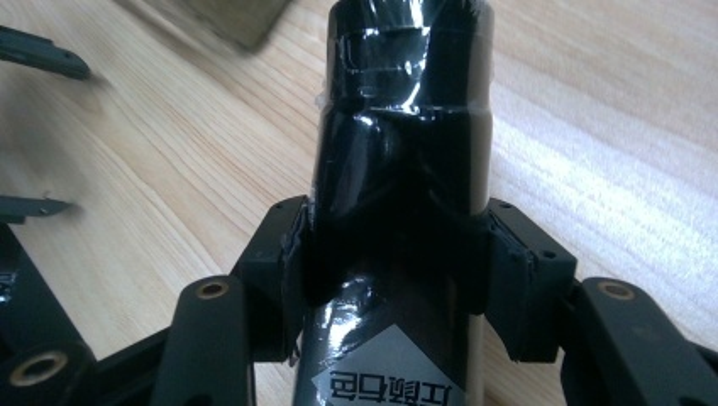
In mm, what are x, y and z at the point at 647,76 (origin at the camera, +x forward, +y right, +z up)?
(121, 96, 42)

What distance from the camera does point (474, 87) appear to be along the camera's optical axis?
7.5 cm

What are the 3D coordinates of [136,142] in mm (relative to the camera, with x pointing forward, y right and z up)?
(202, -123, 33)

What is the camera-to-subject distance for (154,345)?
63 millimetres

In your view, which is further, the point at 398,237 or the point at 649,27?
the point at 649,27

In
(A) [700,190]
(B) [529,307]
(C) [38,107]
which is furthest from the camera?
(C) [38,107]

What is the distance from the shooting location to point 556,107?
130mm

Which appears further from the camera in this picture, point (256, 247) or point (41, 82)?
point (41, 82)

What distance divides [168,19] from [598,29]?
20.9 centimetres

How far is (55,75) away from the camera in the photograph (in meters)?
0.235

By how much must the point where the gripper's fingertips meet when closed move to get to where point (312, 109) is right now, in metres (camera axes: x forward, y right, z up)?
(0.053, -0.029, 0.048)

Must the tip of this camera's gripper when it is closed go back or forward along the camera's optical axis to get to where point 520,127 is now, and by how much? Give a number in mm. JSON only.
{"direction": "forward", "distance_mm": 21}

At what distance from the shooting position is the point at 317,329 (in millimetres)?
79

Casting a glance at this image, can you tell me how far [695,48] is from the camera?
11.8 cm

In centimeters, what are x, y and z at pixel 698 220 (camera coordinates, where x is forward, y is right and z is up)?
(11.3, 10.5, -0.6)

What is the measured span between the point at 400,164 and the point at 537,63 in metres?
0.094

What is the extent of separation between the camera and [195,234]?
0.591 ft

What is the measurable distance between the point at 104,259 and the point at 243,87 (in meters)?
0.123

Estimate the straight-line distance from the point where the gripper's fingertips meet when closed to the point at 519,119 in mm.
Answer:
66

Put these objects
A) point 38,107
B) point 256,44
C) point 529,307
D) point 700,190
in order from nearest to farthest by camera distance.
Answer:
1. point 529,307
2. point 700,190
3. point 256,44
4. point 38,107

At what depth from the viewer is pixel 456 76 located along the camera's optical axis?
0.073 metres

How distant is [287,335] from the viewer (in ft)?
0.242

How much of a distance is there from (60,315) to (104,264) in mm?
45

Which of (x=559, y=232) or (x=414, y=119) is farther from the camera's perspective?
(x=559, y=232)

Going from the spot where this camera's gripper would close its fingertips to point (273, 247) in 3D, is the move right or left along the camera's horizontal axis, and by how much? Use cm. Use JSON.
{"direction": "left", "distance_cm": 2.6}

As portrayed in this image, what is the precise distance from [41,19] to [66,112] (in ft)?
0.256

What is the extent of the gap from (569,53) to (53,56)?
0.803 ft
